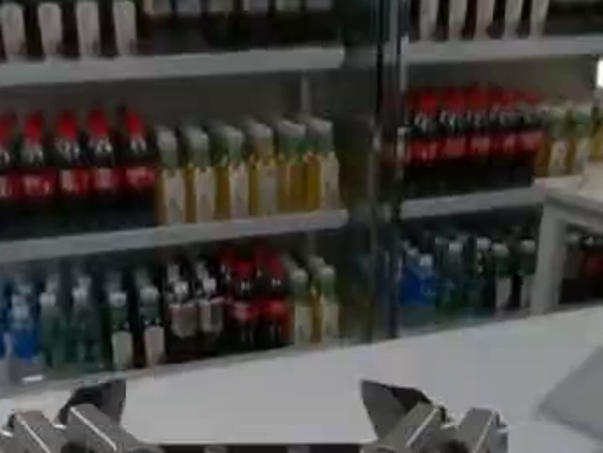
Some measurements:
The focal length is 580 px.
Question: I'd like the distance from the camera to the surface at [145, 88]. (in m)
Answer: 1.49 m

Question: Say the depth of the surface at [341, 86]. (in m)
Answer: 1.37 m

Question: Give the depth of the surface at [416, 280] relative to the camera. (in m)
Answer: 1.49 m

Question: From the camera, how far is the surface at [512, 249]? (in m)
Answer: 1.59 m

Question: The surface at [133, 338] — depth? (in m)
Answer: 1.30 m

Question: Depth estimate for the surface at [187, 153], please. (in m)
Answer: 1.26 m

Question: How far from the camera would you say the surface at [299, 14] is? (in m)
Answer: 1.30 m

